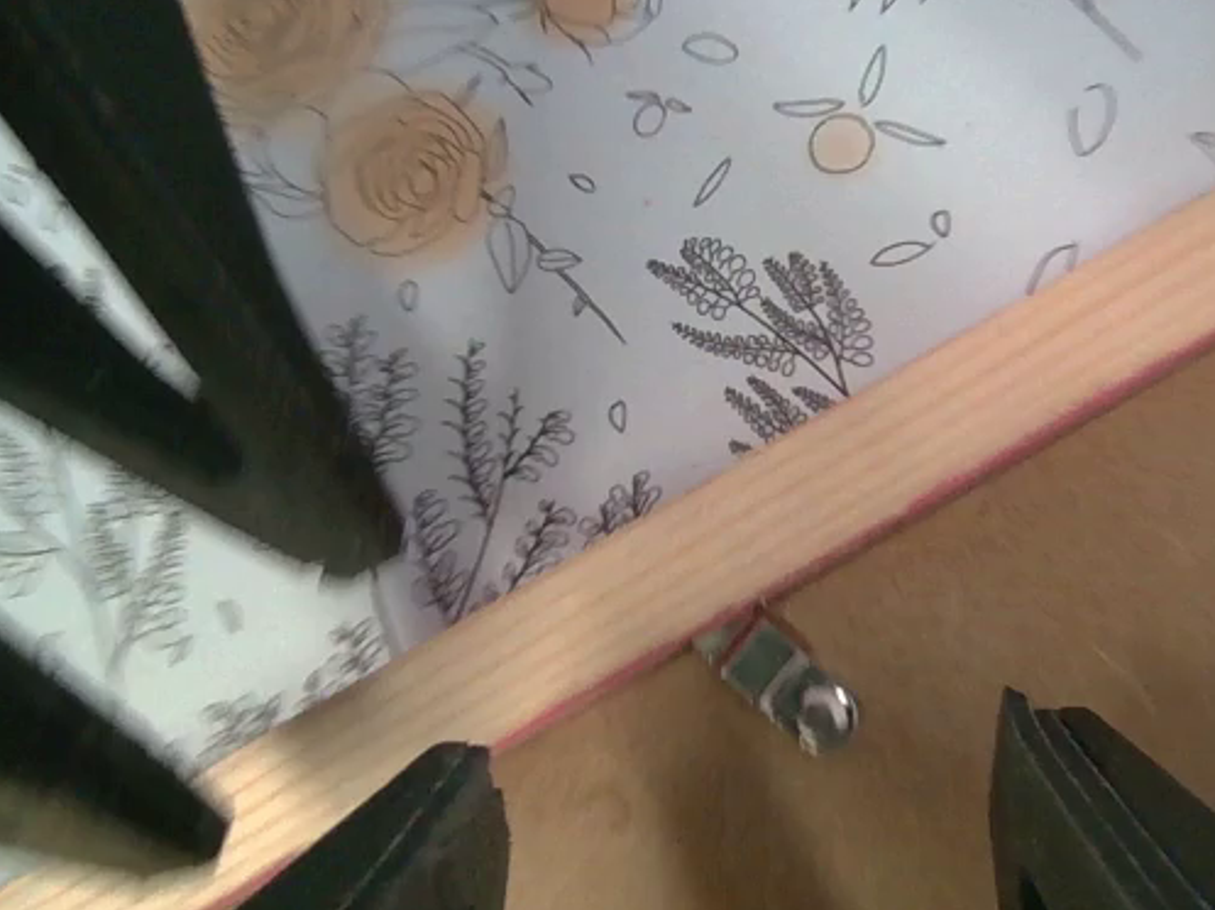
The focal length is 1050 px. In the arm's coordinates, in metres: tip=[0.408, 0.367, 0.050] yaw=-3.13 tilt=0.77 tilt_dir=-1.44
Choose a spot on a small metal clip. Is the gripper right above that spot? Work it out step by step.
Small metal clip: pixel (768, 666)
Going straight down, the gripper lands at: (773, 794)
Offset right in the picture ~ -0.001 m
Offset up in the picture ~ 0.013 m
Picture right, in the arm's axes = (cos(yaw), sin(yaw)) = (cos(-3.13), sin(-3.13)) = (-1.000, -0.012)
Picture up, in the arm's axes = (-sin(yaw), cos(yaw)) = (0.012, -1.000)
Move = offset right * picture right + offset up * picture up = -0.001 * (-1.000, -0.012) + 0.013 * (0.012, -1.000) = (0.001, -0.013) m
Goal = tip + move = (0.408, 0.367) + (0.001, -0.013) = (0.409, 0.354) m
Distance to move = sqrt(0.001**2 + (-0.013)**2) = 0.013 m
Lined up (within 0.02 m)? 0.013 < 0.02, so yes
